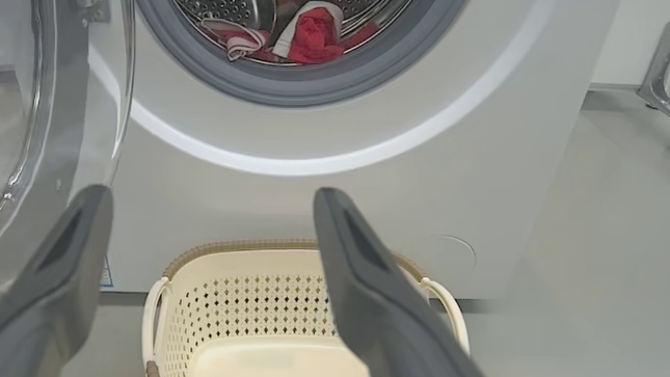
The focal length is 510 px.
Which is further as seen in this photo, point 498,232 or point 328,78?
point 498,232

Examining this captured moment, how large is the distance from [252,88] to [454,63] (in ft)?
0.618

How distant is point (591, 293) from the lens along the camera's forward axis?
764 millimetres

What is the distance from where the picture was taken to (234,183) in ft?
1.706

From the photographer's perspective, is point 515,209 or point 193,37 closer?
point 193,37

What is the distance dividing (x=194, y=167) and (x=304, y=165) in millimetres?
113

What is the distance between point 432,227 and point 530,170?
4.46 inches

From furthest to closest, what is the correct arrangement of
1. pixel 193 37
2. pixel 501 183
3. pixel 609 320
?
1. pixel 609 320
2. pixel 501 183
3. pixel 193 37

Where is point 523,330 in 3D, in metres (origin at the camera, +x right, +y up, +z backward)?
(0.218, -0.167, -0.687)

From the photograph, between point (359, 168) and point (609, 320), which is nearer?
point (359, 168)

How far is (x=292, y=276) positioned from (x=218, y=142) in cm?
16.8

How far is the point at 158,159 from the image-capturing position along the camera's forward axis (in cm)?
48.9

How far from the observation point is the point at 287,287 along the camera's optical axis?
573 millimetres

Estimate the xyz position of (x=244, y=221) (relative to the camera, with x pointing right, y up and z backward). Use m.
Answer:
(-0.098, -0.039, -0.554)

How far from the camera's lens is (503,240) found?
0.618 meters

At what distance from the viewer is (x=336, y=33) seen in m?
0.533

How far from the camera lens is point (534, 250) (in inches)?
32.01

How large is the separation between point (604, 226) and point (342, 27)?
0.575 meters

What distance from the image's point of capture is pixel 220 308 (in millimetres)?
564

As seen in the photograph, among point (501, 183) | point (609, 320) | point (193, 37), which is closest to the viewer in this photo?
point (193, 37)

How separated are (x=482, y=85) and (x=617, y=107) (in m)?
0.893

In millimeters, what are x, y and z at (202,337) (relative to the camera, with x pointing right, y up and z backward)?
(-145, -165, -561)

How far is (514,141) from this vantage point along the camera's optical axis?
536mm
